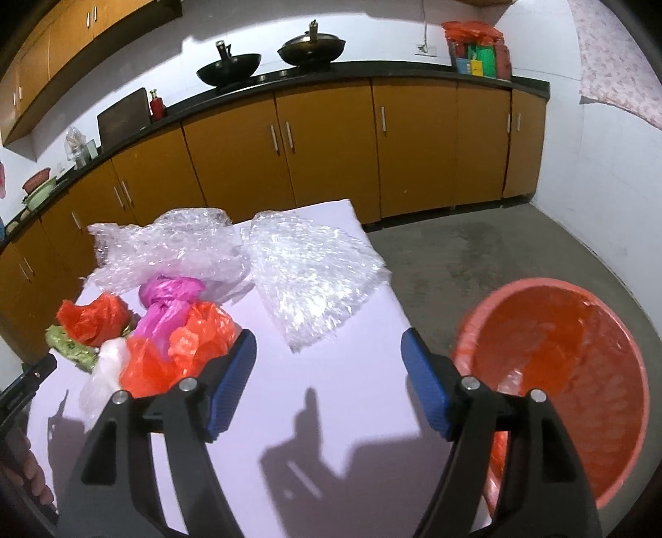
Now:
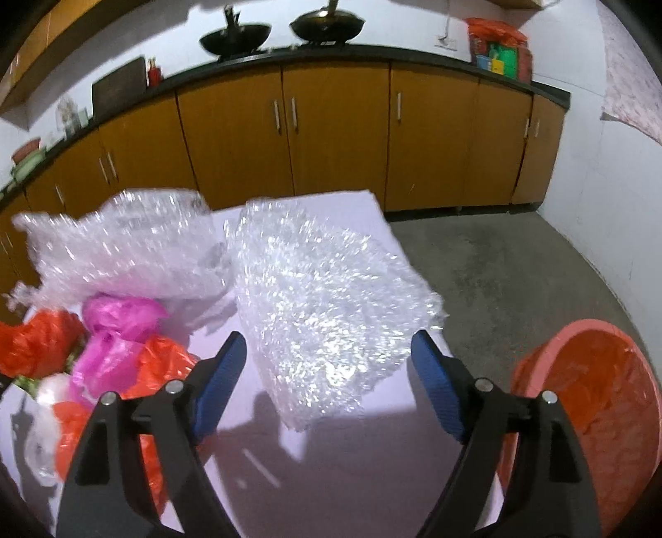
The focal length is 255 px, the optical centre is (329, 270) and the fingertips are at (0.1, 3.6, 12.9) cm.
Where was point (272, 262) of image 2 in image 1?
[274, 249]
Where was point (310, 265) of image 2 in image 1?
[299, 248]
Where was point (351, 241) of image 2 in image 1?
[327, 233]
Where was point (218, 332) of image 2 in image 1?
[241, 301]
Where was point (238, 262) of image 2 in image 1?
[253, 251]
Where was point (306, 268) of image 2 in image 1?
[296, 250]
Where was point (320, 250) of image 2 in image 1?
[306, 240]
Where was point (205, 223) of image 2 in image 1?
[228, 230]
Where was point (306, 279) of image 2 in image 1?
[296, 257]
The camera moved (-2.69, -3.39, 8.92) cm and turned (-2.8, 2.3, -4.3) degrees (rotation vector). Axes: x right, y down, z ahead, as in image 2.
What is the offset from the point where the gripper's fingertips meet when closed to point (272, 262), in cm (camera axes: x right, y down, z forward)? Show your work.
Match in image 1: (274, 249)
Lens distortion: small
Without the rotation = (274, 249) rotated by (2.8, -2.3, 4.3) degrees = (265, 232)
Parallax in y = 232 - 262 = -30 px
Pixels from centre = 232 - 270 = -38 px
Depth = (focal length * move down - pixels from centre * move ahead) / parallax = (255 * (-3.39) - (-38) * 8.92) / (-30) = (-864.45 - (-338.96)) / (-30) = -525.49 / (-30) = 17.5 cm
Right of the camera = (x - centre x) * depth / focal length = (272 - 329) * 17.5 / 255 = -3.9 cm
Down from the camera = (y - centre y) * depth / focal length = (262 - 270) * 17.5 / 255 = -0.5 cm
Offset = (right, down, depth) - fingertips = (-3.9, -0.5, 17.5) - (0.1, 3.6, 12.9) = (-4.0, -4.1, 4.6) cm
If I closed now, would that point be between the fingertips? no
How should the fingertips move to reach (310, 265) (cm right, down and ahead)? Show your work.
Match in image 1: (299, 248)
Lens distortion: small
Without the rotation = (299, 248) rotated by (2.8, -2.3, 4.3) degrees = (291, 233)
Parallax in y = 233 - 265 = -32 px
Pixels from centre = 233 - 270 = -37 px
Depth = (focal length * move down - pixels from centre * move ahead) / parallax = (255 * (-3.39) - (-37) * 8.92) / (-32) = (-864.45 - (-330.04)) / (-32) = -534.41 / (-32) = 16.7 cm
Right of the camera = (x - centre x) * depth / focal length = (310 - 329) * 16.7 / 255 = -1.2 cm
Down from the camera = (y - centre y) * depth / focal length = (265 - 270) * 16.7 / 255 = -0.3 cm
Offset = (right, down, depth) - fingertips = (-1.2, -0.3, 16.7) - (0.1, 3.6, 12.9) = (-1.3, -3.9, 3.8) cm
If I closed now, would that point be between the fingertips? no
